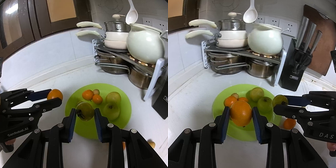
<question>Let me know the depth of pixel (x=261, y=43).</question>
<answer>29.2 cm</answer>
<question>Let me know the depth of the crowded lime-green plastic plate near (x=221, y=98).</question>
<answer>26.8 cm</answer>
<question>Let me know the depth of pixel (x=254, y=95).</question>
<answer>27.3 cm</answer>
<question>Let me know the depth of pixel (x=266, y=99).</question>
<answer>25.2 cm</answer>
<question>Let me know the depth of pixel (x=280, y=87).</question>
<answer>39.5 cm</answer>
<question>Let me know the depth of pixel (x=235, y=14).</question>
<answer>30.9 cm</answer>
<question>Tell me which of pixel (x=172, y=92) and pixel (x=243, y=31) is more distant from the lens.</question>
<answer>pixel (x=243, y=31)</answer>
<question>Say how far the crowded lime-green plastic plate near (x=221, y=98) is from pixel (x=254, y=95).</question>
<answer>11.1 cm</answer>
